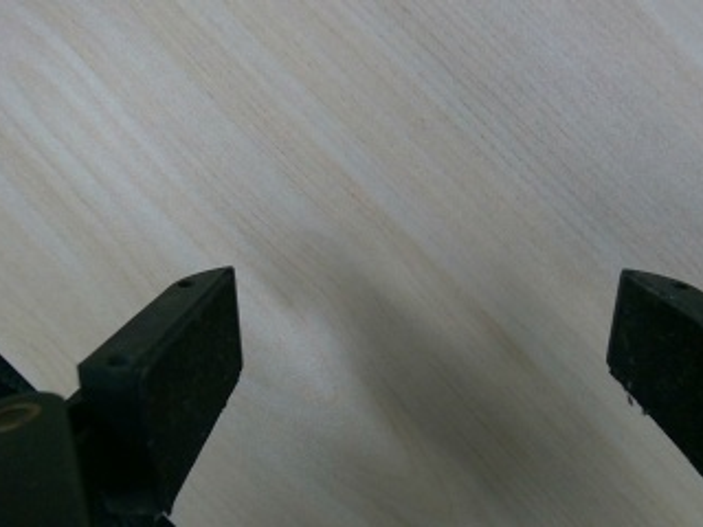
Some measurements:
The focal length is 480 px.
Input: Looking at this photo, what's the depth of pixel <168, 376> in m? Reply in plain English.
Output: It's 0.071m away.
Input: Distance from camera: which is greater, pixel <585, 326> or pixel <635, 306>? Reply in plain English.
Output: Pixel <585, 326> sits farther back.
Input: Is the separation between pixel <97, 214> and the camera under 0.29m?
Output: Yes.
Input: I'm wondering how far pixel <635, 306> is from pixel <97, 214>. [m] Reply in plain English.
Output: Around 0.137m.
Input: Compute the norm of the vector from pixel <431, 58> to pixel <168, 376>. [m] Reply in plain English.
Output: Around 0.099m, point to point.
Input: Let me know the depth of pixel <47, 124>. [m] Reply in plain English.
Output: That's 0.138m.
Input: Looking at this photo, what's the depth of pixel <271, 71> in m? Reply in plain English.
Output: Approximately 0.129m.
